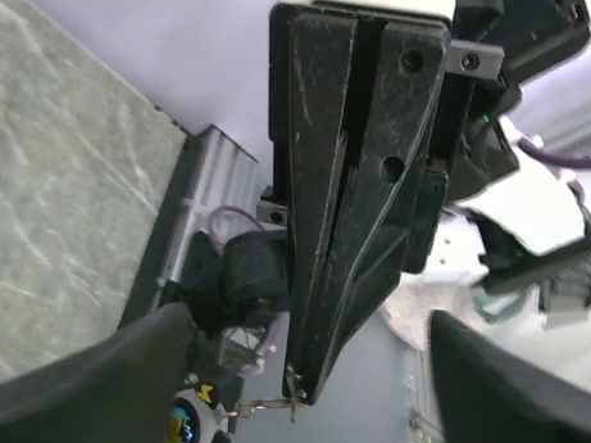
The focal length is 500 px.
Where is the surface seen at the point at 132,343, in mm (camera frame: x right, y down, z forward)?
(-36, 27, 111)

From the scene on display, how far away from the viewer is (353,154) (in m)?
0.167

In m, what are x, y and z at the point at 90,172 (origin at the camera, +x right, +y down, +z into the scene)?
(-0.215, -0.050, 0.545)

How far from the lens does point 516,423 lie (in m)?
0.075

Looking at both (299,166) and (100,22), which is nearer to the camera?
(299,166)

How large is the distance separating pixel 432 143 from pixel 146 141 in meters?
0.498

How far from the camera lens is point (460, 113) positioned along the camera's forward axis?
0.186 m

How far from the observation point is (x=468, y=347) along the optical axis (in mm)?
106

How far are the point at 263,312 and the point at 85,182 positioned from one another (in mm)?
232

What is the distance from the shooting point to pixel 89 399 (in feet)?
0.292

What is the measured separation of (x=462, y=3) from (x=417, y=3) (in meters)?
0.069

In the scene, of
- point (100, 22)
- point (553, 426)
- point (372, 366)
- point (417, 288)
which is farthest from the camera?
point (417, 288)

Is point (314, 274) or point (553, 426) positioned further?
point (314, 274)

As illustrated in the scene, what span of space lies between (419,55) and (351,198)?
4.8 cm

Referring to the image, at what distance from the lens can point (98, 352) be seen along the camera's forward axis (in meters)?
0.105

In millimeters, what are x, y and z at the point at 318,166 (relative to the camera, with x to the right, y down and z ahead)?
(8, -18, 164)

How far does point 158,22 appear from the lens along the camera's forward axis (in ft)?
2.077

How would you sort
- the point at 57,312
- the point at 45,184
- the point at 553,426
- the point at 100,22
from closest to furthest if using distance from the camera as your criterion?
the point at 553,426
the point at 57,312
the point at 45,184
the point at 100,22

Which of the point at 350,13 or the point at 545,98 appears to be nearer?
the point at 350,13

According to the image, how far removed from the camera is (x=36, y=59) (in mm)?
555

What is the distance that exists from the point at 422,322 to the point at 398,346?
2.64 inches

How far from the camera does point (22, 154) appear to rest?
1.617 ft

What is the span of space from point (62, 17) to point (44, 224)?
274 millimetres
